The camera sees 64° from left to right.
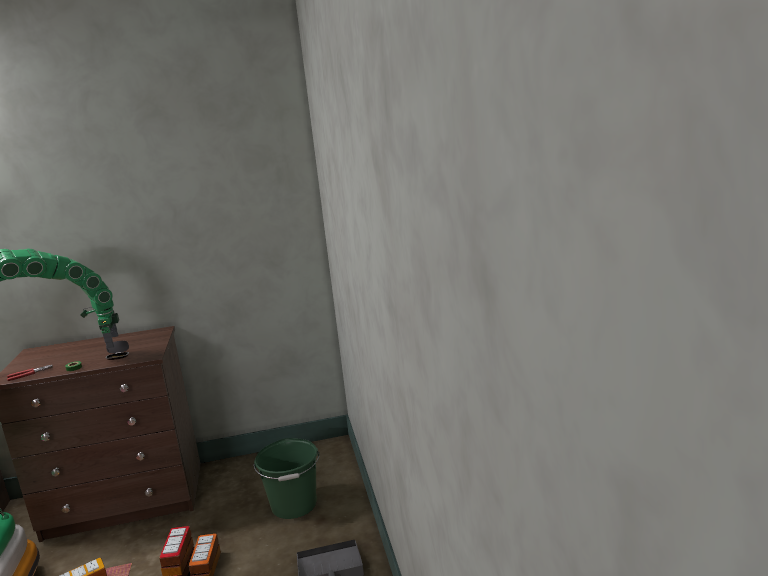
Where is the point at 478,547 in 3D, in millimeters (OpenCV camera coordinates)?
(169, 463, 1100)

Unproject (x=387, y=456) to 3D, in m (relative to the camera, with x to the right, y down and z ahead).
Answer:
(0.012, 0.571, 2.088)

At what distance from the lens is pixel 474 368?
3.153 ft

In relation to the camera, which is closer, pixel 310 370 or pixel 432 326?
pixel 432 326

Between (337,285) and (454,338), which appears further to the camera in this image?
(337,285)

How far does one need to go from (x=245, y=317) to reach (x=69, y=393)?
0.872m

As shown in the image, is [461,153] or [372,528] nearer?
[461,153]

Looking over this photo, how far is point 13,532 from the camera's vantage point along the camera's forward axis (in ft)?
8.037

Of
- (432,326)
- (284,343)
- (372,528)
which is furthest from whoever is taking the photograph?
(284,343)

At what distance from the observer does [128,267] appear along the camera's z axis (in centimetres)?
295.6

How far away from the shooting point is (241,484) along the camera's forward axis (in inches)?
120.07

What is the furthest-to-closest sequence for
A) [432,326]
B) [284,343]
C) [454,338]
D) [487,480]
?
[284,343] → [432,326] → [454,338] → [487,480]

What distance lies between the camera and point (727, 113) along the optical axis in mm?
374

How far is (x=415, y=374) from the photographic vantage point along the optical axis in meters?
1.417

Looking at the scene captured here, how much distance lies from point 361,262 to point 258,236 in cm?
119.2

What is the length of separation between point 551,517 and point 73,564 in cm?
255.2

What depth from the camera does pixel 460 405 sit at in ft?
3.526

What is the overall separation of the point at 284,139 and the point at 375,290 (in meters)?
1.427

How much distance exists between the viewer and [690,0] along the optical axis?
390 millimetres

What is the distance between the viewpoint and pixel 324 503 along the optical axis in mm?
2835

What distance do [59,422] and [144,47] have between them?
65.82 inches

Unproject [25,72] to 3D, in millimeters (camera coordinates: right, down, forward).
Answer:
(-1547, -930, 2661)

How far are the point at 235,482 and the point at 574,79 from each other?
9.595 ft
